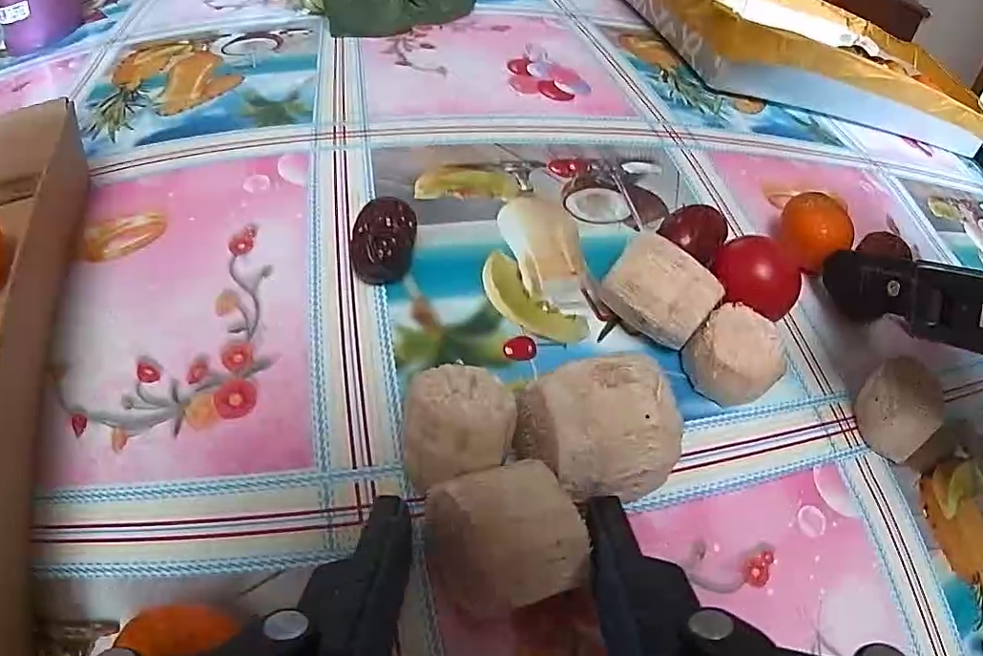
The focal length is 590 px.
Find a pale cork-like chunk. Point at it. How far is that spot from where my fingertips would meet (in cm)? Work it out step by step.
Where the fingertips would meet: at (497, 511), depth ≈ 13.1 cm
Pale cork-like chunk: at (507, 539), depth ≈ 10.5 cm
Ahead = object depth − fingertip depth = 10.5 − 13.1 = -2.6 cm
Right of the fingertips ≈ 0.2 cm
Down from the fingertips ≈ -0.1 cm
Distance = √(ahead² + right² + down²) = √((-2.6)² + 0.2² + (-0.1)²) = 2.6 cm
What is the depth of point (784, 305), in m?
0.167
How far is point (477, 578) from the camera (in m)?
0.105
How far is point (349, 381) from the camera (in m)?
0.150
